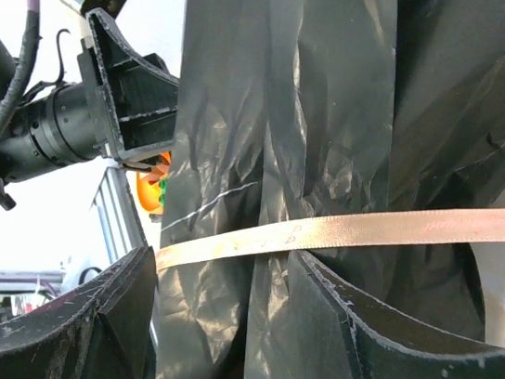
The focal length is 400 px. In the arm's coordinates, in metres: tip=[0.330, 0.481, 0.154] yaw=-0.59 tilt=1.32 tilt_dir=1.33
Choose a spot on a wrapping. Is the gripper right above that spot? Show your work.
Wrapping: at (381, 86)
Spot straight below the gripper: (222, 254)
Offset right in the picture ≈ 0.060 m
Offset up in the picture ≈ 0.049 m
Picture right, in the arm's axes = (cos(yaw), sin(yaw)) = (cos(-0.59), sin(-0.59)) = (0.831, -0.556)
Picture up, in the arm's axes = (-sin(yaw), cos(yaw)) = (0.556, 0.831)
Move = offset right · picture right + offset up · picture up = 0.060 · (0.831, -0.556) + 0.049 · (0.556, 0.831) = (0.077, 0.007) m
Target = tip + move = (0.330, 0.481) + (0.077, 0.007) = (0.407, 0.488) m
Distance to move = √(0.077² + 0.007²) = 0.077 m
Lined up (within 0.02 m)? 0.077 ≥ 0.02, so no
